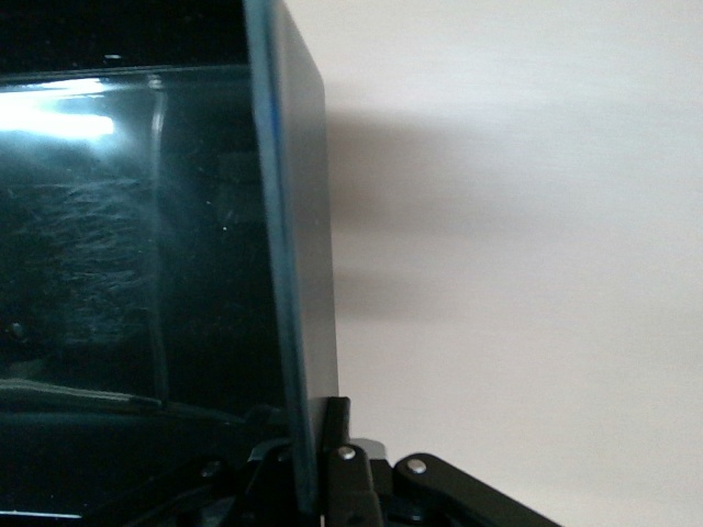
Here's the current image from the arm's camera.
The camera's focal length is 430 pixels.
### How far is the box wall at pixel (297, 221) from where the picture was taken (millimetres)? A rough figure will do. Format: JSON
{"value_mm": 97}

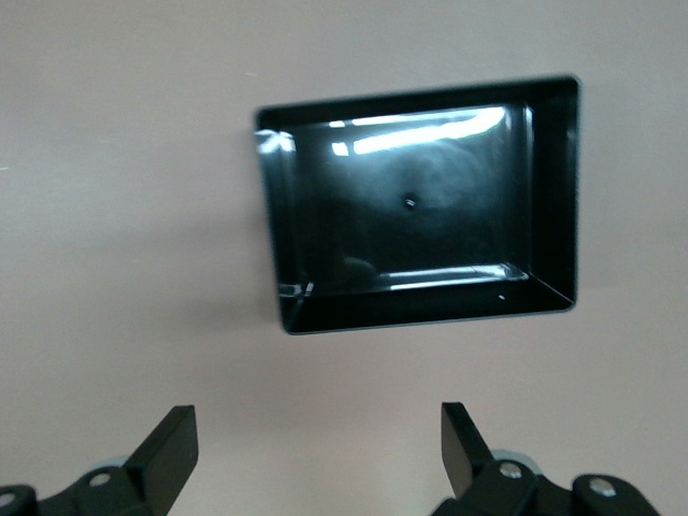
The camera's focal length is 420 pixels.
### How far is the spot at (607, 419) from where the picture was taken (millimetres)? A rough figure will do. Format: JSON
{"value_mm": 583}

